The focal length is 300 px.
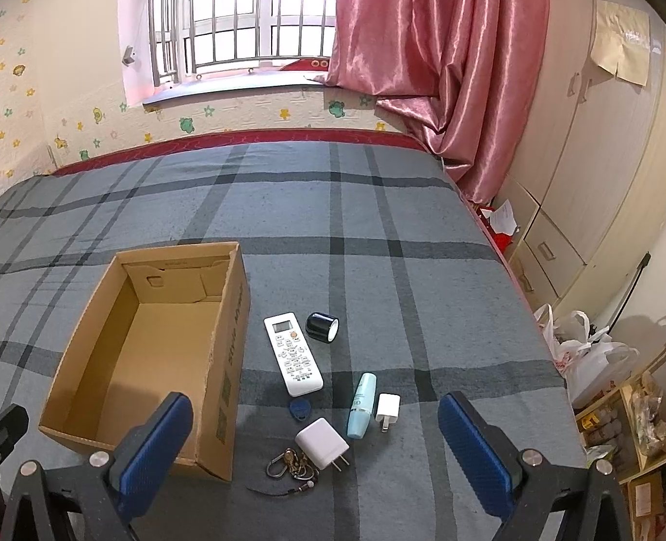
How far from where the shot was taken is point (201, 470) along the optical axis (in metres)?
0.207

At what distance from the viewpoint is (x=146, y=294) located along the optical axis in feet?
1.445

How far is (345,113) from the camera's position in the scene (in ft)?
4.033

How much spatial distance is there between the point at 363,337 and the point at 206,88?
1.321m

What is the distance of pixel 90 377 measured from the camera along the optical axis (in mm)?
285

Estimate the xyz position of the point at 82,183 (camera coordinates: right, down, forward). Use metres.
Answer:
(-0.947, -0.376, 0.811)

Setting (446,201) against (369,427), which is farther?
(446,201)

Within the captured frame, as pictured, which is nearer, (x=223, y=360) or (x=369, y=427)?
(x=223, y=360)

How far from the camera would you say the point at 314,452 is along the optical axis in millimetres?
282

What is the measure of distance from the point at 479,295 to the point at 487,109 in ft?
3.407

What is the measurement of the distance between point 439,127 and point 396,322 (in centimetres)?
105.5

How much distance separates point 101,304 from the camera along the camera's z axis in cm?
33.3

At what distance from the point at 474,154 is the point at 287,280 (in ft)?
3.641

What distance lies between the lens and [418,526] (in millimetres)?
230

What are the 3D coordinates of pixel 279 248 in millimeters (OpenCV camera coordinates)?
(-104, -44, 572)

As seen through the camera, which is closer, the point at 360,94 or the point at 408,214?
the point at 408,214

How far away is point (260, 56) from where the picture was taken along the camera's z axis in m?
1.477

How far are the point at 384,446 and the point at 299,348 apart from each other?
0.173 m

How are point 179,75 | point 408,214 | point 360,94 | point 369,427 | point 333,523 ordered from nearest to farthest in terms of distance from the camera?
point 333,523 < point 369,427 < point 408,214 < point 360,94 < point 179,75

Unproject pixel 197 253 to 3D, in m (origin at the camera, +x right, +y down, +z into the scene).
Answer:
(-0.195, -0.028, 0.401)

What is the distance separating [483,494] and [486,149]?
143.4 cm

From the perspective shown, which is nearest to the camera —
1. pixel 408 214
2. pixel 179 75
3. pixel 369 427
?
pixel 369 427

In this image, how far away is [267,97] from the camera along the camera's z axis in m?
1.154
